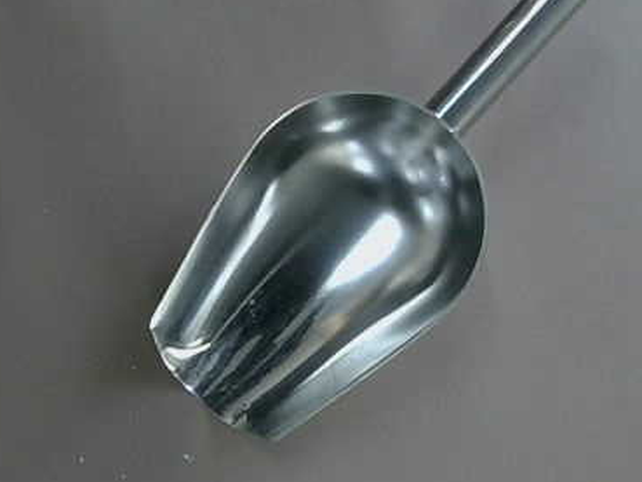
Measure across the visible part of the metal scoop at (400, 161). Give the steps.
Real size ≈ 7.8 cm
Edges: (307, 102), (484, 215)
Apparent size = sqrt((484 - 307)^2 + (215 - 102)^2) = 210 px
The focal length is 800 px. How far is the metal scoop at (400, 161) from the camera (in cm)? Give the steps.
Distance = focal length * real size / apparent size = 800 * 7.8 / 210 = 29.7 cm
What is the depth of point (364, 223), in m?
0.31
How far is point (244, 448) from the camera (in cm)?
33.3
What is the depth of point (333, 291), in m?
0.31
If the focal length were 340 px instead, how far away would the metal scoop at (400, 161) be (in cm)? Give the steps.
Distance = focal length * real size / apparent size = 340 * 7.8 / 210 = 12.6 cm
